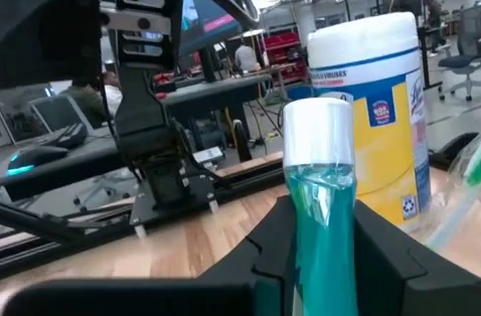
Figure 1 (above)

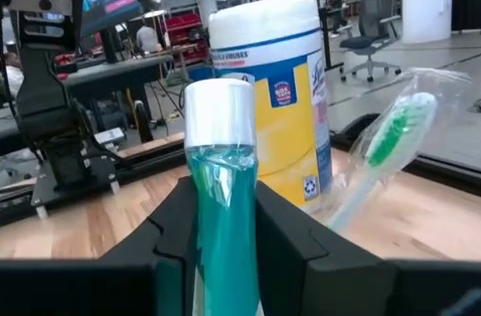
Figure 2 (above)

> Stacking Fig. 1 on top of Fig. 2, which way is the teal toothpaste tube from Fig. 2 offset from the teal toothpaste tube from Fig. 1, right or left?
Left
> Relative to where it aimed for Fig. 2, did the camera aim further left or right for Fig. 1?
Left
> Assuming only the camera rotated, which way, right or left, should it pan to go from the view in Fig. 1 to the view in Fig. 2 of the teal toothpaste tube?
Right
